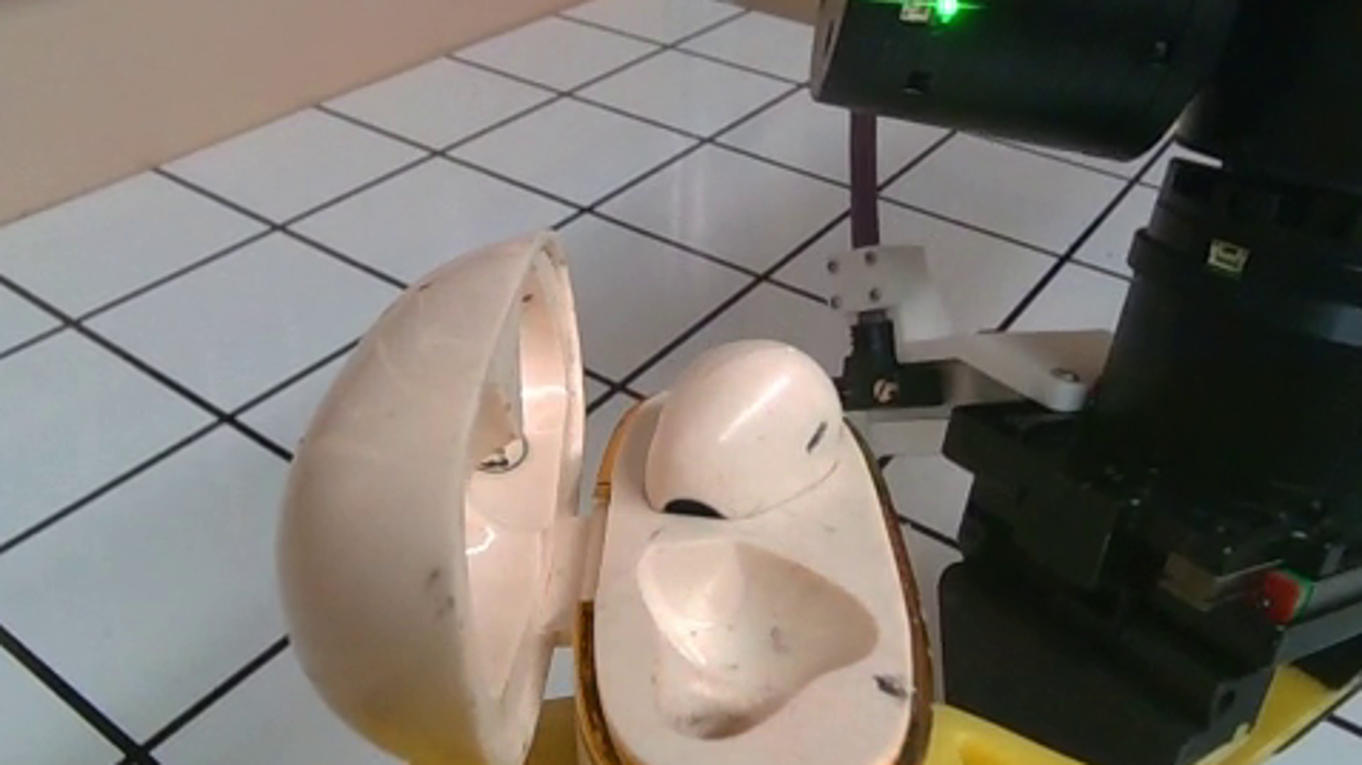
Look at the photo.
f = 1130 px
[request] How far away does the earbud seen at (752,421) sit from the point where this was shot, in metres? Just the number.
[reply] 0.084
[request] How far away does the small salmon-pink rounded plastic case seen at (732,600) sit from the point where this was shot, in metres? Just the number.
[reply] 0.078
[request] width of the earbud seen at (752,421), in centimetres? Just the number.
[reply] 1.5
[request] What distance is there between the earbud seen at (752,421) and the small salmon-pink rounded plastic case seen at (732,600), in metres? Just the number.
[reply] 0.014
